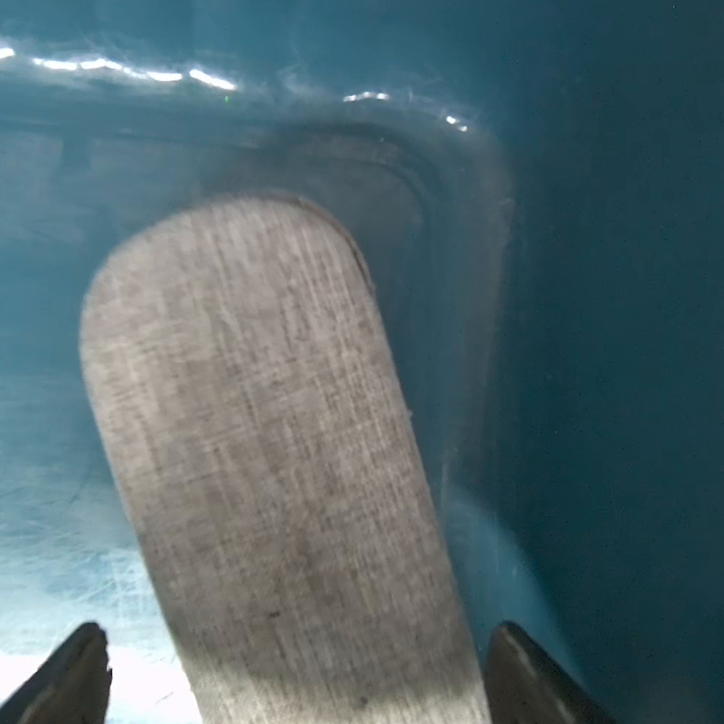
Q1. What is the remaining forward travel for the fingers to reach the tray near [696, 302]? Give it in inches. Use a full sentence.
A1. For the fingertips to be even with the tray near [696, 302], the arm must advance 0.4 inches.

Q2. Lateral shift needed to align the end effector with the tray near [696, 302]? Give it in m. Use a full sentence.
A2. In the left-right direction, the tray near [696, 302] is displaced from the claw by 0.058 metres to the right.

